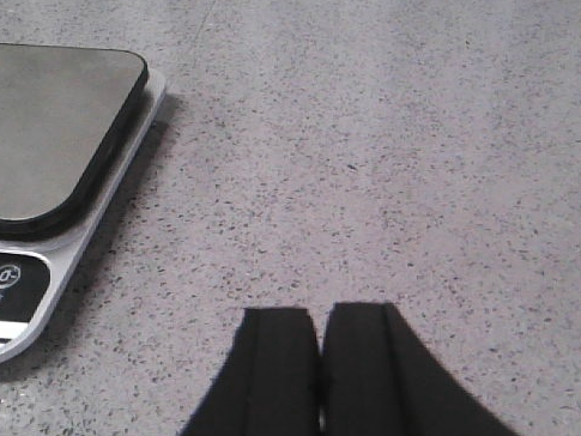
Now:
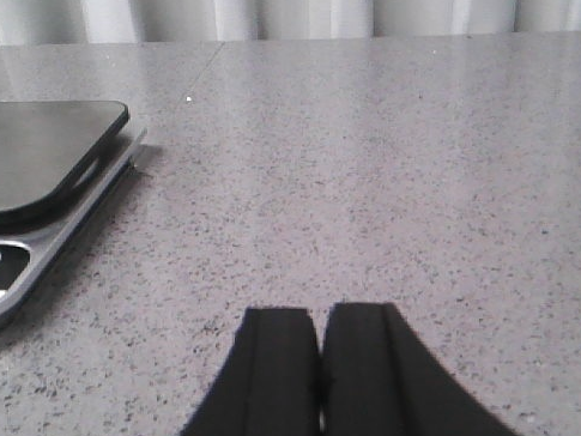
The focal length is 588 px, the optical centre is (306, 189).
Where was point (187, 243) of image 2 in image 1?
[211, 244]
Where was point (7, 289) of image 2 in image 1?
[29, 321]
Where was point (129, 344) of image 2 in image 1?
[155, 379]
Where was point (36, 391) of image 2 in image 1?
[64, 432]
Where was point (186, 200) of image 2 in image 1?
[209, 181]
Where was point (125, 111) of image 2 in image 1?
[144, 70]
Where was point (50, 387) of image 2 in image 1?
[78, 429]
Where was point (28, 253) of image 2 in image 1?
[48, 269]
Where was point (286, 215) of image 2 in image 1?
[316, 211]
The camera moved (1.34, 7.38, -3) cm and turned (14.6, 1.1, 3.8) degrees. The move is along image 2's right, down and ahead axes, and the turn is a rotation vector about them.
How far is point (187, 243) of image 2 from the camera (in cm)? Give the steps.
Same point in image 1: (211, 244)
Lens distortion: small
Without the rotation = (211, 244) rotated by (-14.6, -1.1, -3.8) degrees = (202, 410)
Shift in y = 410 - 243 = 167 px
Pixels from centre = 410 - 189 = 221 px
Depth = (focal length * move down - pixels from centre * move ahead) / shift = (588 * 7.38 - 221 * (-3)) / 167 = (4339.44 - (-663)) / 167 = 5002.44 / 167 = 30.0 cm
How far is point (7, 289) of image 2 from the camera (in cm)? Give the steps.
Same point in image 1: (29, 321)
Lens distortion: small
Without the rotation = (29, 321) rotated by (-14.6, -1.1, -3.8) degrees = (1, 516)
Shift in y = 516 - 289 = 227 px
Pixels from centre = 516 - 189 = 327 px
Depth = (focal length * move down - pixels from centre * move ahead) / shift = (588 * 7.38 - 327 * (-3)) / 227 = (4339.44 - (-981)) / 227 = 5320.44 / 227 = 23.4 cm
